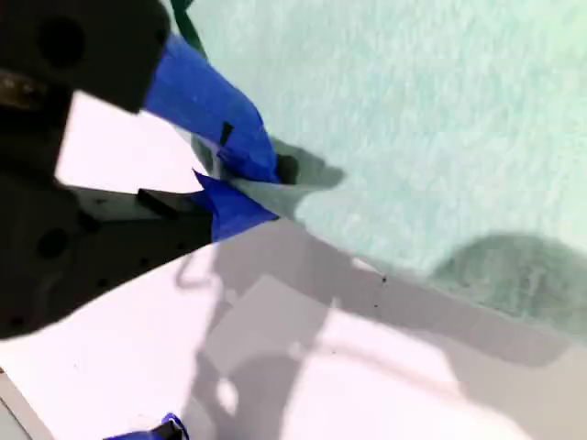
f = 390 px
Prompt: How far is the point at column 460, row 352 from where the picture was taken? Reply in plain English.
Response: 106 millimeters, roughly.

Prompt: What's the depth to the point at column 333, row 294? Reply in plain English.
Response: Depth: 128 millimeters.

Prompt: Camera distance of the point at column 144, row 138? Reply in plain English.
Response: I'd say 180 millimeters.

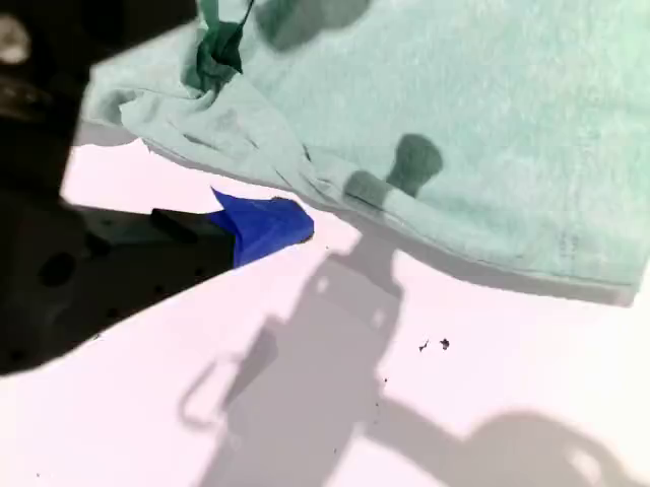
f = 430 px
Prompt: How far is the tshirt located at column 477, row 113 from where the picture was taken? Reply in plain English.
Response: 146 millimeters, roughly.

Prompt: What's the depth to the point at column 598, row 136? Reply in plain English.
Response: Depth: 128 millimeters.

Prompt: Camera distance of the point at column 542, row 32? Reply in plain English.
Response: I'd say 140 millimeters.

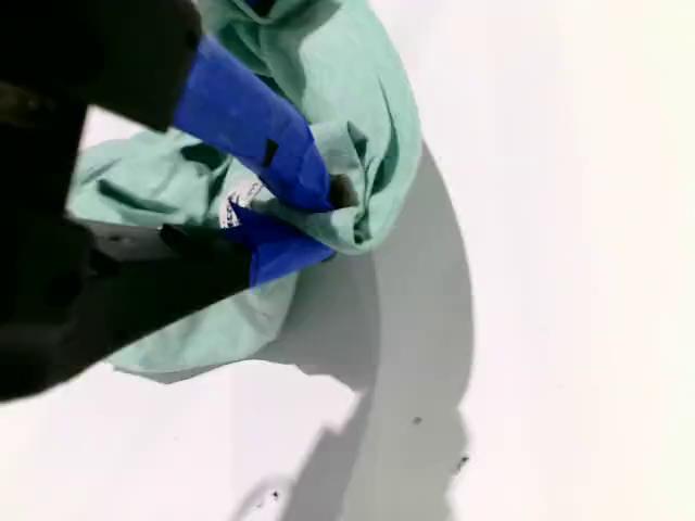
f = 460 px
Prompt: How far is the point at column 40, row 410 from where the picture was taken? Reply in plain English.
Response: 252 millimeters, roughly.

Prompt: What's the depth to the point at column 543, row 342? Reply in plain English.
Response: Depth: 138 millimeters.

Prompt: Camera distance of the point at column 316, row 429? Reply in plain English.
Response: I'd say 173 millimeters.

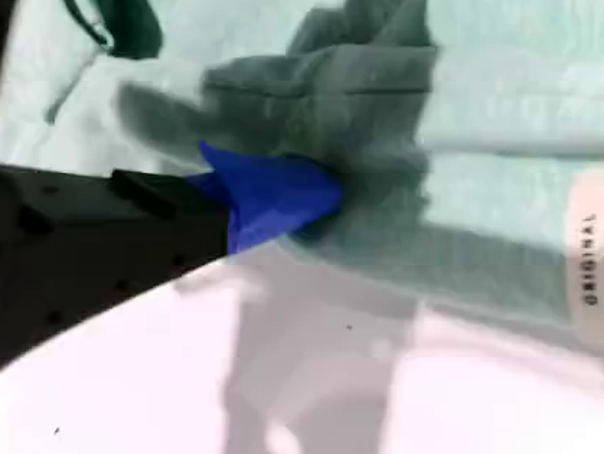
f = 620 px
Prompt: How far is the point at column 348, row 300 from where the picture was taken? Reply in plain English.
Response: 134 millimeters, roughly.

Prompt: What's the depth to the point at column 382, row 337? Reply in plain English.
Response: Depth: 129 millimeters.

Prompt: Camera distance of the point at column 513, row 392? Reply in plain English.
Response: I'd say 110 millimeters.

